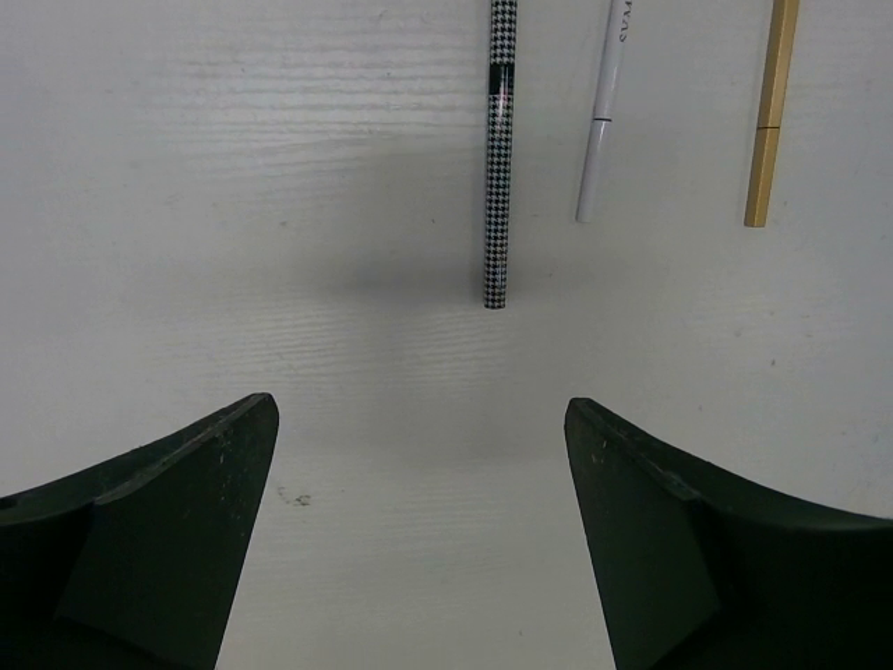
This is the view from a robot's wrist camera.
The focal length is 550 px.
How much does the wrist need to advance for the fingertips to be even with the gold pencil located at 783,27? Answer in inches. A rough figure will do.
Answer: 6 inches
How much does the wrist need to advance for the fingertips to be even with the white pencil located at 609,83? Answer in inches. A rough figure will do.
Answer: 5 inches
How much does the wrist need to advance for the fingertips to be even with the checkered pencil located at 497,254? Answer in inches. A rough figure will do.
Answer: 3 inches
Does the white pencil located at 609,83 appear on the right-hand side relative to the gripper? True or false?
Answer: True
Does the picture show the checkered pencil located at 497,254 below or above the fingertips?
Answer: Above
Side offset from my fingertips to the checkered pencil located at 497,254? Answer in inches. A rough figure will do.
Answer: 1 inch to the right
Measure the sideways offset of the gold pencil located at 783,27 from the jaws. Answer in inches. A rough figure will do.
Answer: 5 inches to the right
